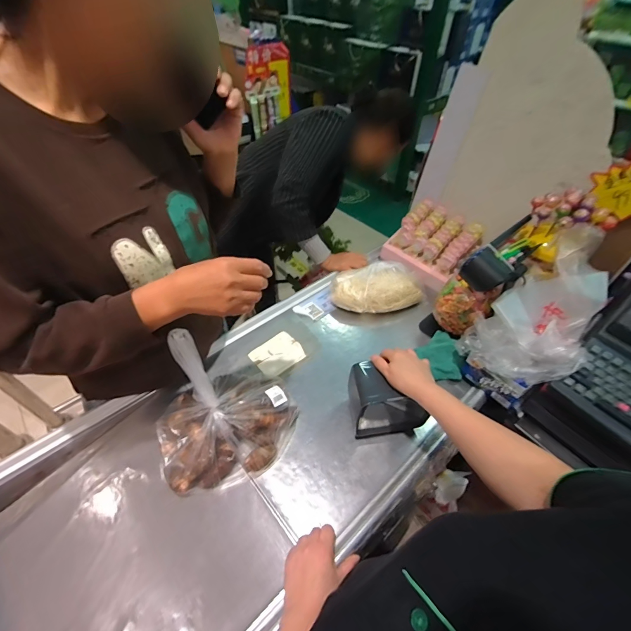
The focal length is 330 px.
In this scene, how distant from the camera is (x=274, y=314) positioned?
0.882 meters

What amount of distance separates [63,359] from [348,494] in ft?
1.672

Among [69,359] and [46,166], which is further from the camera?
[69,359]

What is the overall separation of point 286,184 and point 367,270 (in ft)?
1.042

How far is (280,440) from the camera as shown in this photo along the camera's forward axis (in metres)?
0.646

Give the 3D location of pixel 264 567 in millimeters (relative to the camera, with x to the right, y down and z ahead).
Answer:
(-82, 406, 526)

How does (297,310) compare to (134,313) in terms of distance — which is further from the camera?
(297,310)

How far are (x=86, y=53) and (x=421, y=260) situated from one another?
83.8 cm

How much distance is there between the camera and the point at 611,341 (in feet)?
2.088

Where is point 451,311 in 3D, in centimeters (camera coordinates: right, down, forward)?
(32.5, -0.9, 77.8)

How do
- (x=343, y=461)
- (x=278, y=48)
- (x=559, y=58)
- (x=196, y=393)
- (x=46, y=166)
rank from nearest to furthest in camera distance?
1. (x=46, y=166)
2. (x=196, y=393)
3. (x=343, y=461)
4. (x=559, y=58)
5. (x=278, y=48)

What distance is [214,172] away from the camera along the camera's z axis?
639mm

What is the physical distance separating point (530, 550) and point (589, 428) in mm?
488

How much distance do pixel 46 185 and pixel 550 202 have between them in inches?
35.12

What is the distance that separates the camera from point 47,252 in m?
0.421

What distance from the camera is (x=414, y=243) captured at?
0.970m

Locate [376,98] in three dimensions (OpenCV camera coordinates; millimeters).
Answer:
(202, -719, 1081)

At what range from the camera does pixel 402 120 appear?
1136 millimetres

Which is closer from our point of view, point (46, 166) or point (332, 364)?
point (46, 166)

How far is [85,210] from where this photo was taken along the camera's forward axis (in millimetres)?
438

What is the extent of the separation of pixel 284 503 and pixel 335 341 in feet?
1.278

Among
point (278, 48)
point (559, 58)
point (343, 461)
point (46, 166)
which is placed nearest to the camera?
point (46, 166)

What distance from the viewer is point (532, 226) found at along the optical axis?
2.468 ft
